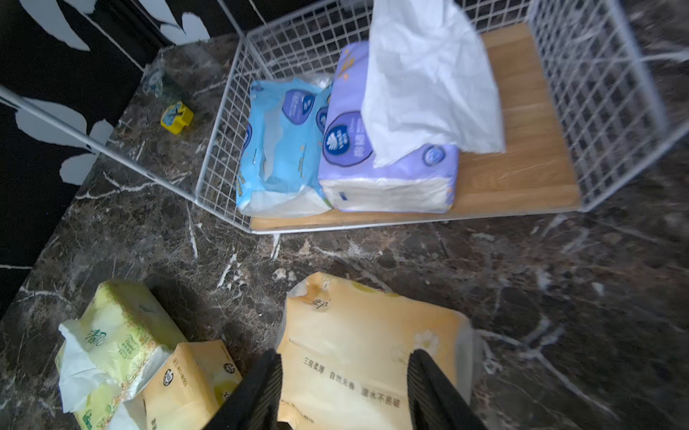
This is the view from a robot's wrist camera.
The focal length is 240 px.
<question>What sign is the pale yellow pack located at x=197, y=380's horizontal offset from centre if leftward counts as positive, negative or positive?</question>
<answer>positive</answer>
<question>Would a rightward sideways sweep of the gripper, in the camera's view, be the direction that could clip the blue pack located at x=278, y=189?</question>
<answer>no</answer>
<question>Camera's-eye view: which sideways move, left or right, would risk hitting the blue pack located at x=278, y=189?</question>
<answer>left</answer>
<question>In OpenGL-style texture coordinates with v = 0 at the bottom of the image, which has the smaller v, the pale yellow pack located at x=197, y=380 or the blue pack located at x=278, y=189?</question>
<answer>the pale yellow pack</answer>
